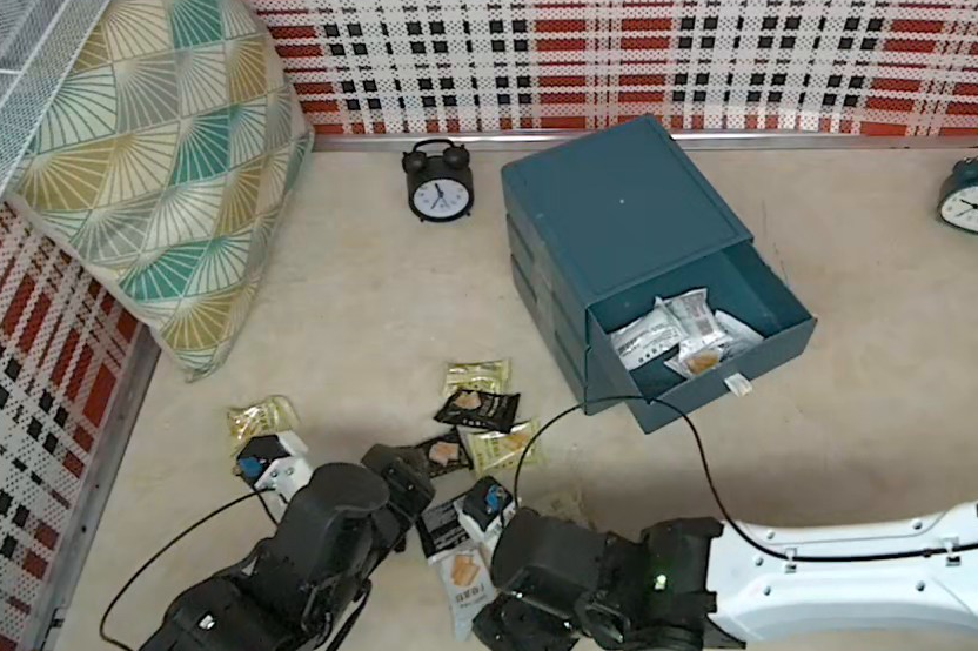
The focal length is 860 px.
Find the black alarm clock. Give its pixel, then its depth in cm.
(442, 185), 111.1 cm
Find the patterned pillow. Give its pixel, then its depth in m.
(167, 178), 0.873 m
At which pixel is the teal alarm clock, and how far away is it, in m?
(977, 195), 1.093 m
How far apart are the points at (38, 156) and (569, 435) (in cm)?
58.5
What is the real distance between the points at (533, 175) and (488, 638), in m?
0.442
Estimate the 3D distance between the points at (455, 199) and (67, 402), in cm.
49.7
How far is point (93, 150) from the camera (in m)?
0.797
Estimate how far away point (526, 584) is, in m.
0.586
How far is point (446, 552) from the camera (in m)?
0.856
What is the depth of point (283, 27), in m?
1.148
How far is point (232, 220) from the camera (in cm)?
95.8
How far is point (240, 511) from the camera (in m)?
0.685
